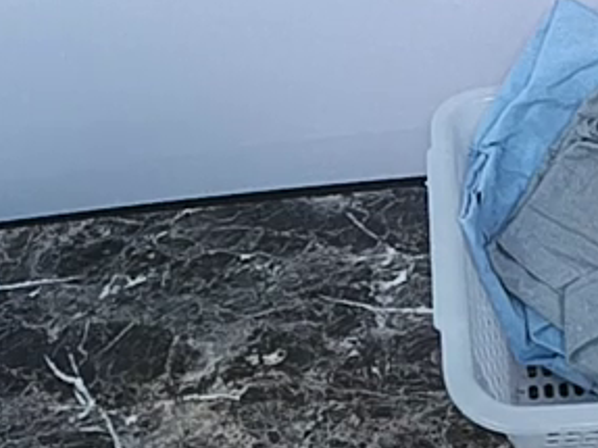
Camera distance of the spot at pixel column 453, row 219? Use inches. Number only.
15.7
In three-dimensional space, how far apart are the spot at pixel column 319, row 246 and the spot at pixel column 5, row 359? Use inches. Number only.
10.9
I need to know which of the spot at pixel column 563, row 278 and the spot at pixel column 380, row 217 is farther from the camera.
spot at pixel column 380, row 217
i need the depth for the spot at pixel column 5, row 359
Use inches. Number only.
21.8
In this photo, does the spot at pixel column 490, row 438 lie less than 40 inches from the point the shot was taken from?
Yes.
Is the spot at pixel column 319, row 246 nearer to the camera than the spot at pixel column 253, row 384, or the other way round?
spot at pixel column 253, row 384
